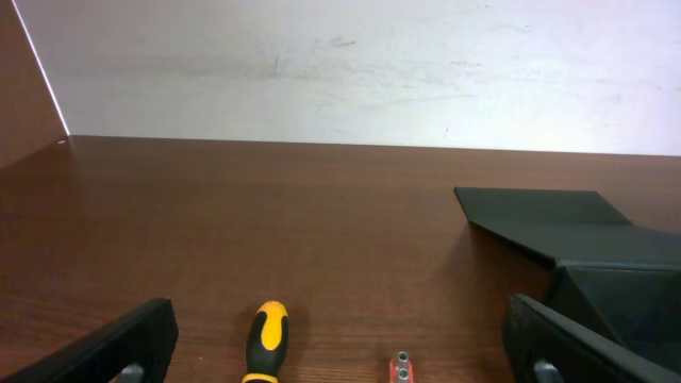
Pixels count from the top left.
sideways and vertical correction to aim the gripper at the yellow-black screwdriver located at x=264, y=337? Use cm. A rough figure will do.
Left by 5 centimeters, down by 13 centimeters
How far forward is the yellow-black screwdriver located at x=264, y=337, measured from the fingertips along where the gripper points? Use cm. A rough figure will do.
Approx. 10 centimeters
